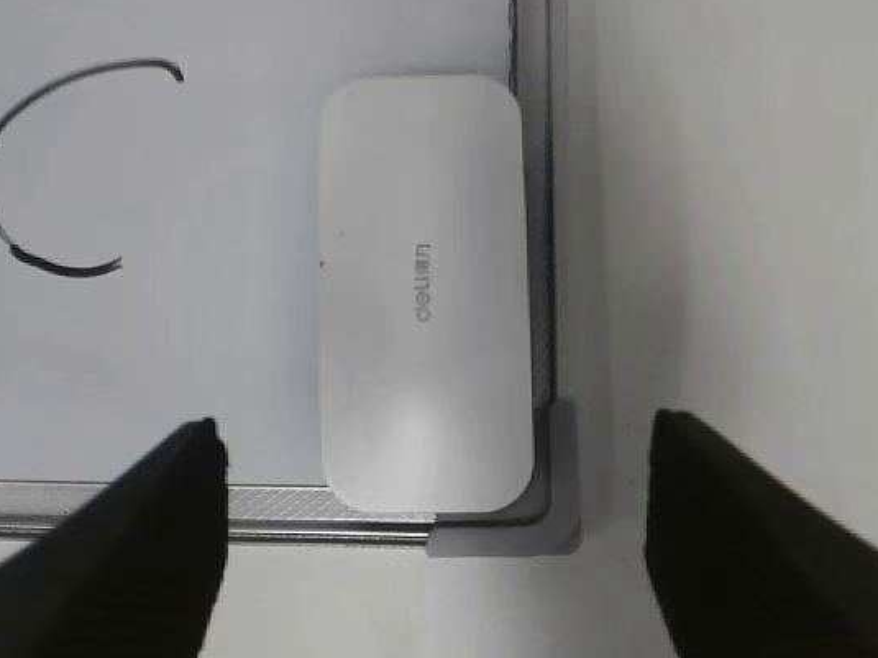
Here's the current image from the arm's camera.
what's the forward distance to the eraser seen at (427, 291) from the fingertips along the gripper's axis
Approximately 11.4 cm.
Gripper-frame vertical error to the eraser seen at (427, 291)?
2.1 cm down.
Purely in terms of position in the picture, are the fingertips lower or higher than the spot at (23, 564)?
Higher.
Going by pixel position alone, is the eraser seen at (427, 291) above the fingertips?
Yes.
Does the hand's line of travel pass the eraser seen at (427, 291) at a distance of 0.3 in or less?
no
